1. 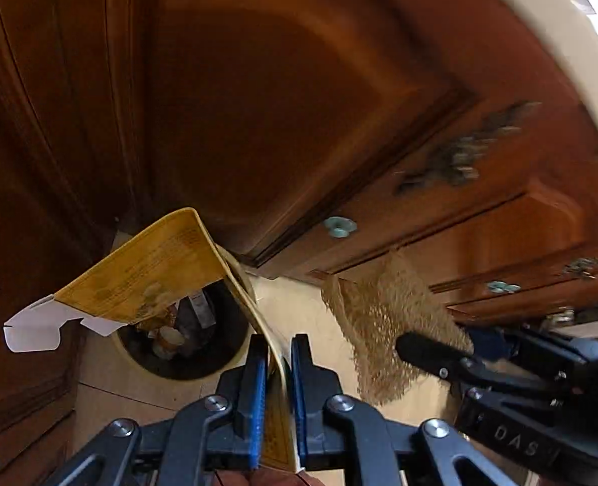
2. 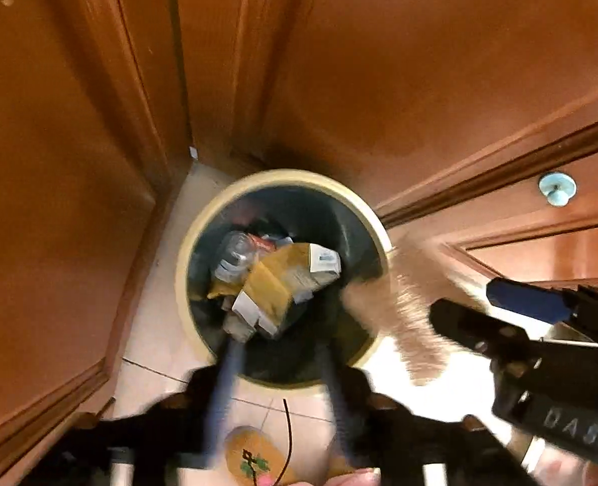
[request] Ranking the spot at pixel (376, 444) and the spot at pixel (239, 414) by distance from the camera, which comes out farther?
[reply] The spot at pixel (239, 414).
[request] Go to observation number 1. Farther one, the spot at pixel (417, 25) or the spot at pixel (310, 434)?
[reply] The spot at pixel (417, 25).
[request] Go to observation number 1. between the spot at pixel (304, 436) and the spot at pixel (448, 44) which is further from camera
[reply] The spot at pixel (448, 44).
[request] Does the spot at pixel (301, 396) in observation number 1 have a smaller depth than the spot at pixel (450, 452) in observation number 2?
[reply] No.
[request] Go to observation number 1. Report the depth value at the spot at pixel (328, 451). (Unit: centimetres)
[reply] 6 cm.
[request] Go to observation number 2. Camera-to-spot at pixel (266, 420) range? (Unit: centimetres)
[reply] 51 cm.
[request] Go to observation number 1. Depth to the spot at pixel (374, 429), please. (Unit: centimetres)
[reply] 6 cm.
